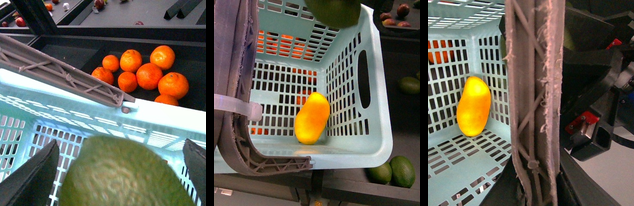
Q1. Which lies at a shorter distance from the camera: the grey handle near (535, 107) or the surface at (470, 108)?
(A) the grey handle near (535, 107)
(B) the surface at (470, 108)
A1. (A) the grey handle near (535, 107)

Q2. Which lies at a shorter distance from the camera: the surface at (454, 108) or the surface at (542, 195)?
(A) the surface at (542, 195)
(B) the surface at (454, 108)
A2. (A) the surface at (542, 195)

Q3. Which lies at a shorter distance from the camera: the surface at (633, 68) or the surface at (473, 196)?
(A) the surface at (473, 196)
(B) the surface at (633, 68)
A3. (B) the surface at (633, 68)

Q4. Which lies at a shorter distance from the camera: the surface at (618, 105) or the surface at (486, 154)?
(A) the surface at (618, 105)
(B) the surface at (486, 154)
A4. (A) the surface at (618, 105)

